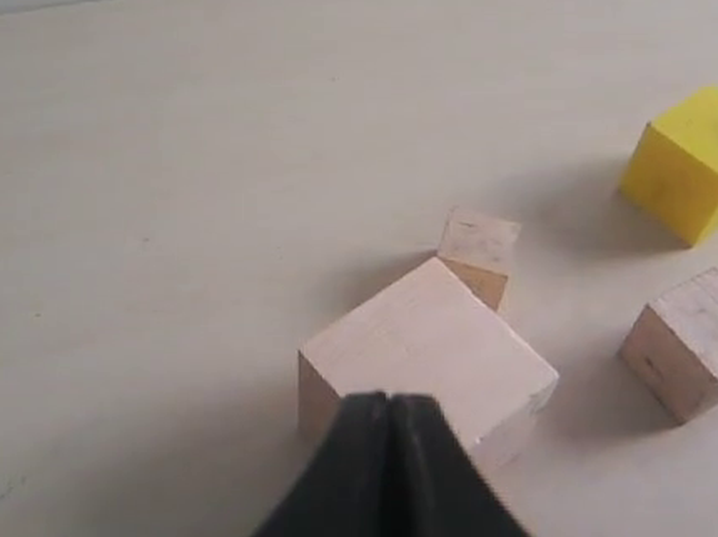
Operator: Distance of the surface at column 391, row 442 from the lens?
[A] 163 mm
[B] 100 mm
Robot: [B]
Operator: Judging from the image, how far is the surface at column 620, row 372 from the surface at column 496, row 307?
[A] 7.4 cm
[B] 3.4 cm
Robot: [A]
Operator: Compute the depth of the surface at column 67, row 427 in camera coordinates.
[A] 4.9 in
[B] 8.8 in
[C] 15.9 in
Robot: [C]
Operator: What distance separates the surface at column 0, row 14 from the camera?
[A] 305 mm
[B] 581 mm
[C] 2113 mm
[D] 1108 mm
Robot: [B]
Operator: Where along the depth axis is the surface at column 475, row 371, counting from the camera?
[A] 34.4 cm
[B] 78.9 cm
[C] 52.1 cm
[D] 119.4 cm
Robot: [A]
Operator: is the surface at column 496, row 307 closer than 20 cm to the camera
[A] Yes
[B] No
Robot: [B]
